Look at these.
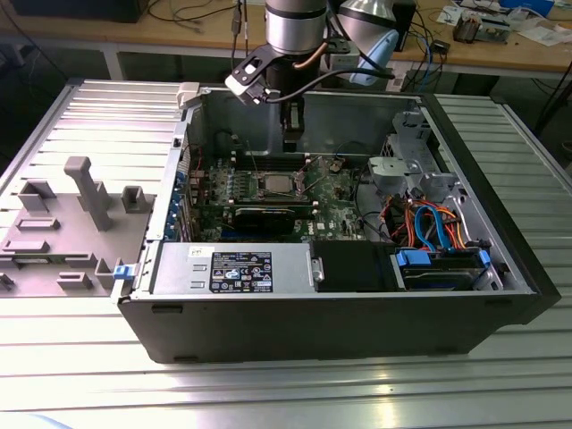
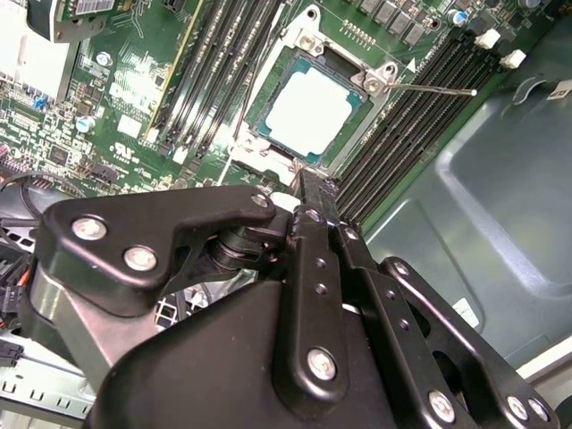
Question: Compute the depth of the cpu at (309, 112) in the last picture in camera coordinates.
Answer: 21.6 centimetres.

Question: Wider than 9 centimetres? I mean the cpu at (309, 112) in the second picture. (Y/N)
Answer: N.

